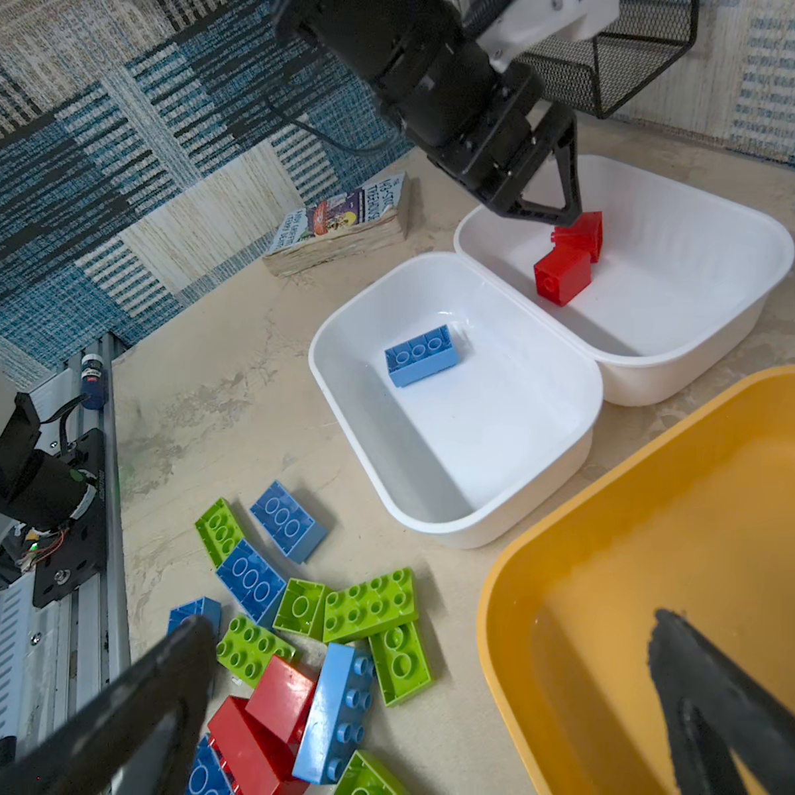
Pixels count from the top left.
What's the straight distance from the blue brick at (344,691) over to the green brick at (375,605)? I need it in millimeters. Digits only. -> 47
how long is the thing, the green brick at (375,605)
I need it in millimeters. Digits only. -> 64
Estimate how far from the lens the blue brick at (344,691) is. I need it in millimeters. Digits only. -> 262
